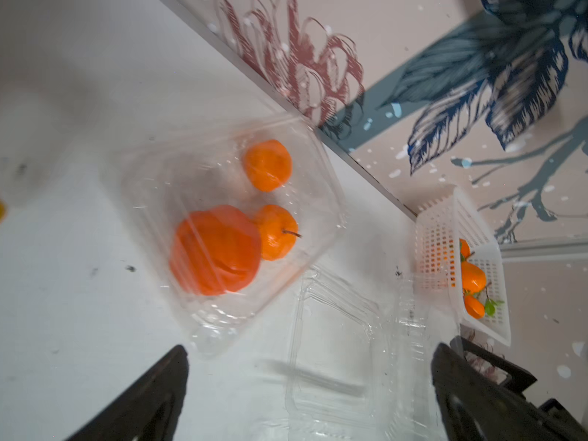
Question: gripper to the container near (178, 177) move?? left right up down fwd back
Answer in cm.
Answer: Left by 13.2 centimetres, up by 0.6 centimetres, forward by 17.8 centimetres

Question: For the next grasp on the orange near (267, 158), shift left or shift right?
Answer: Left

Question: If the gripper moves 10 centimetres in the direction it points, is it still short of the orange near (267, 158), or not? Reply YES or NO.
Answer: YES

